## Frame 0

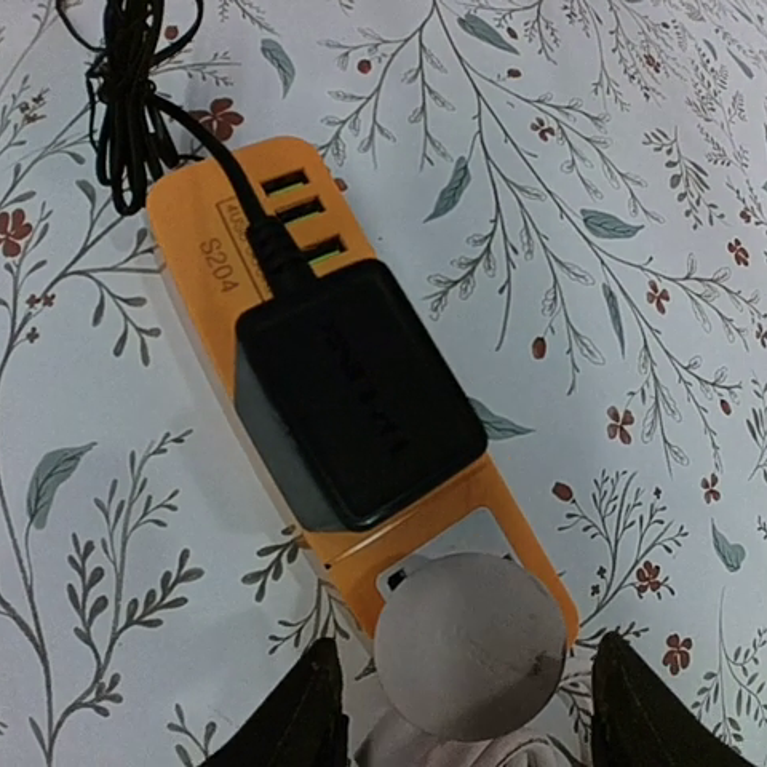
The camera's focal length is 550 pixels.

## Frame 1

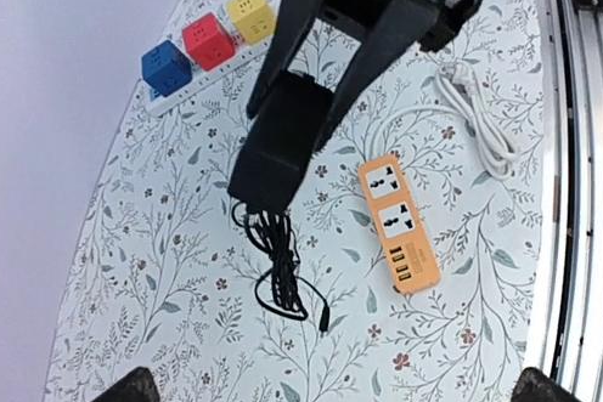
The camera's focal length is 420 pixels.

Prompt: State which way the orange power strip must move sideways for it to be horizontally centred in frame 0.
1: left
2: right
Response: 2

